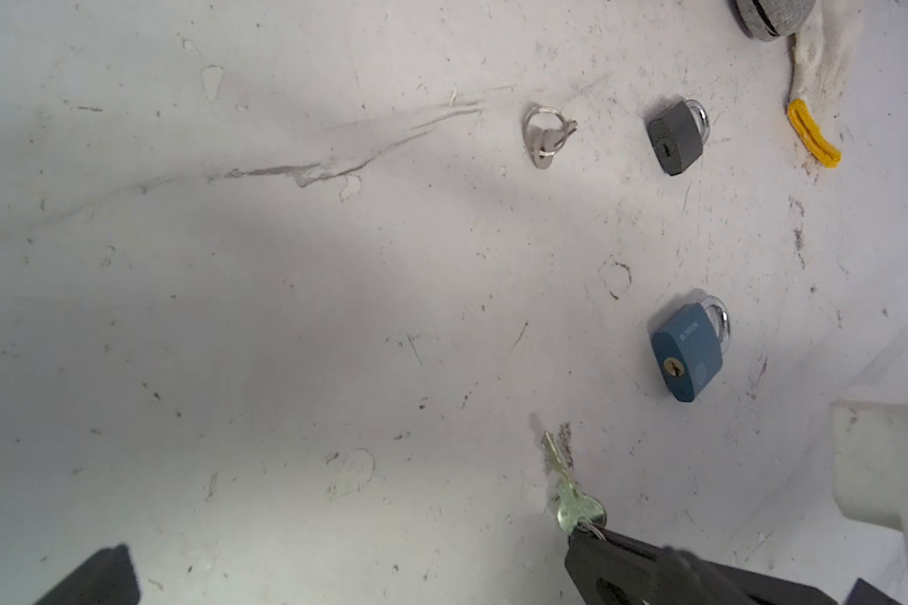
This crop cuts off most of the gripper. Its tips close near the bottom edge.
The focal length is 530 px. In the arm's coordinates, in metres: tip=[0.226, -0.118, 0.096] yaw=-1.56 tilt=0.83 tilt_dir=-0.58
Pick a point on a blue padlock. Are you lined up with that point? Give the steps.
Blue padlock: pixel (691, 343)
Where the gripper would land, going straight down: (256, 507)
Error right in the image ≈ 0.217 m
Error up in the image ≈ 0.056 m
Image right, in the arm's axes = (cos(yaw), sin(yaw)) = (cos(-1.56), sin(-1.56)) = (0.011, -1.000)
Image up, in the arm's axes = (-sin(yaw), cos(yaw)) = (1.000, 0.011)
Move = error right * image right + error up * image up = 0.217 * (0.011, -1.000) + 0.056 * (1.000, 0.011) = (0.058, -0.216) m
Goal = tip + move = (0.226, -0.118) + (0.058, -0.216) = (0.284, -0.334) m
Distance to move = sqrt(0.058^2 + (-0.216)^2) = 0.224 m
Lined up (within 0.02 m)? 0.224 >= 0.02, so no
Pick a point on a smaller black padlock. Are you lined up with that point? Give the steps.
Smaller black padlock: pixel (675, 131)
Where the gripper would land, going straight down: (256, 507)
Error right in the image ≈ 0.218 m
Error up in the image ≈ 0.164 m
Image right, in the arm's axes = (cos(yaw), sin(yaw)) = (cos(-1.56), sin(-1.56)) = (0.011, -1.000)
Image up, in the arm's axes = (-sin(yaw), cos(yaw)) = (1.000, 0.011)
Move = error right * image right + error up * image up = 0.218 * (0.011, -1.000) + 0.164 * (1.000, 0.011) = (0.166, -0.216) m
Goal = tip + move = (0.226, -0.118) + (0.166, -0.216) = (0.392, -0.334) m
Distance to move = sqrt(0.166^2 + (-0.216)^2) = 0.272 m
Lined up (within 0.02 m)? 0.272 >= 0.02, so no
